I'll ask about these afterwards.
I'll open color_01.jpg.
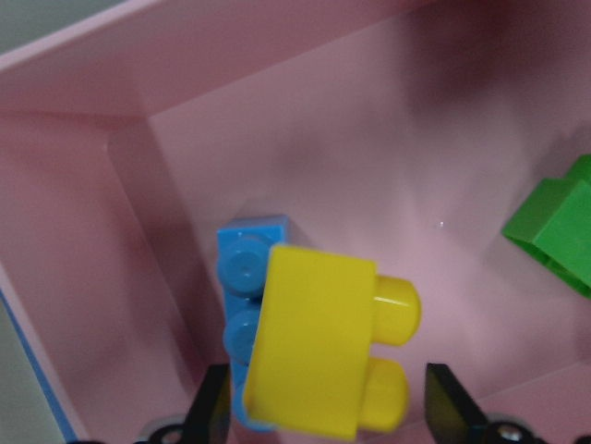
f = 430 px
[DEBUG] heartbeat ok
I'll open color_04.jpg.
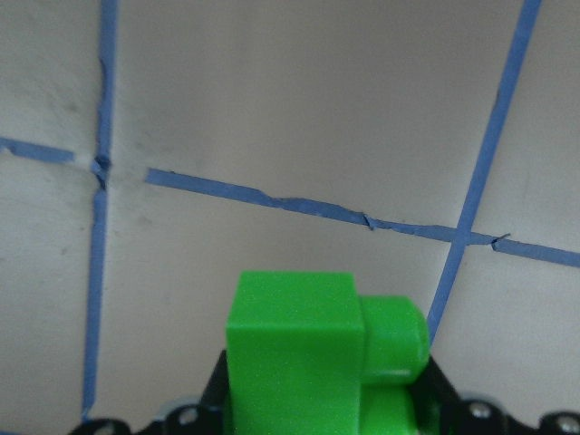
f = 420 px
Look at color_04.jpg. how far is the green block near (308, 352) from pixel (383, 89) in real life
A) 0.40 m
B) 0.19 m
B
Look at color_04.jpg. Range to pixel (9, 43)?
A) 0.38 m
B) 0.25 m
B
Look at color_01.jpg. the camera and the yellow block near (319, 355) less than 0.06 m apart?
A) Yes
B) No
B
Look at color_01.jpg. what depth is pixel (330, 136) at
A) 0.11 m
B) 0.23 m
B
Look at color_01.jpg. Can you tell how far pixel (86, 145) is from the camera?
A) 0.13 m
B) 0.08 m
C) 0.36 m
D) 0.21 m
D
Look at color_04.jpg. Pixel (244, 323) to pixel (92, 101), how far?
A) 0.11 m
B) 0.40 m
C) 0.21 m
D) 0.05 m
C
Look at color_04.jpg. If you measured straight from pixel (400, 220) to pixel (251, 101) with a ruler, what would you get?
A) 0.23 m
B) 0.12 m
B
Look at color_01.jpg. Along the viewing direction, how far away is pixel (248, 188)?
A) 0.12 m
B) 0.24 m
B
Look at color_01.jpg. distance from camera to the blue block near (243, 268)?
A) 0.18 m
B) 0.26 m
A
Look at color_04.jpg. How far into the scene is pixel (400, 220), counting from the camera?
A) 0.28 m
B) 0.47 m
A
